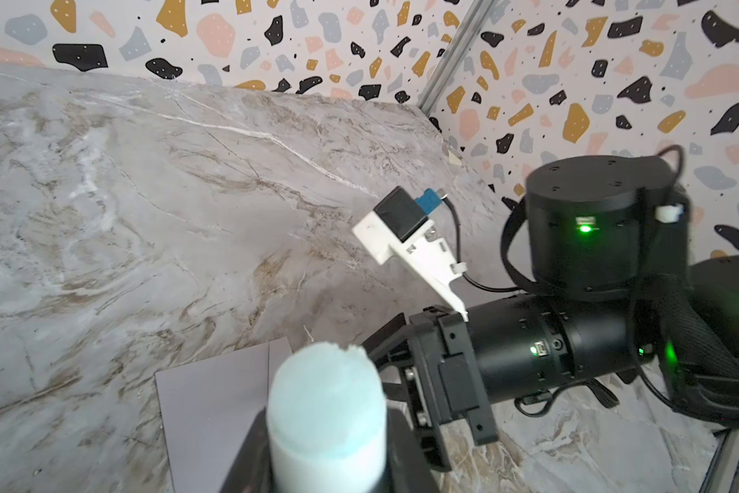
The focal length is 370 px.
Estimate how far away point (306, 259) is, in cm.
41.0
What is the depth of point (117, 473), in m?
0.23
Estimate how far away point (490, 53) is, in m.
0.75
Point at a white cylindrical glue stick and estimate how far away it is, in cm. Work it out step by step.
Location: (326, 409)
Endpoints: (269, 441), (385, 439)
Span in pixels = sqrt((385 - 269)^2 + (441 - 439)^2) = 116 px
True span ≈ 2.1 cm
Depth = focal length * true span / span in pixels = 370 * 2.1 / 116 = 6.7 cm
